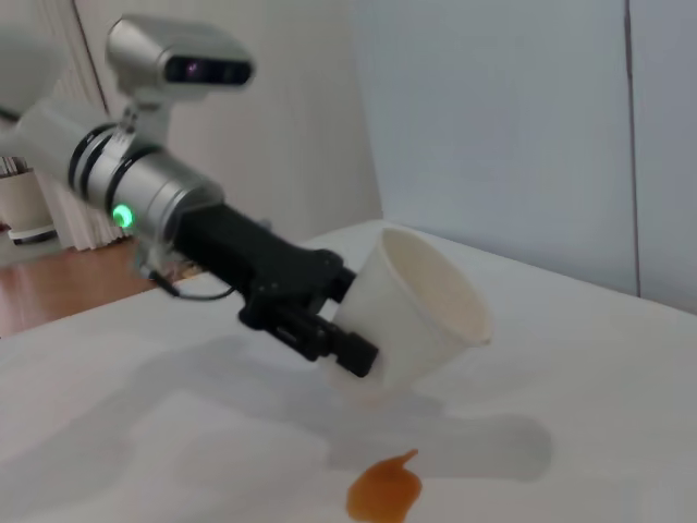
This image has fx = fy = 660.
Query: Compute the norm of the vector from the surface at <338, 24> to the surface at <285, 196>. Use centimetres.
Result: 49.2 centimetres
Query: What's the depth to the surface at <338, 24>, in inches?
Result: 42.8 inches
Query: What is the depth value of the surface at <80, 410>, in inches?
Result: 21.0 inches
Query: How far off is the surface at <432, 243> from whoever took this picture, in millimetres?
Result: 757 millimetres
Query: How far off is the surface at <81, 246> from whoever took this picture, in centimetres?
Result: 351.0 centimetres
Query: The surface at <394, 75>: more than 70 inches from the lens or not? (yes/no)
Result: no
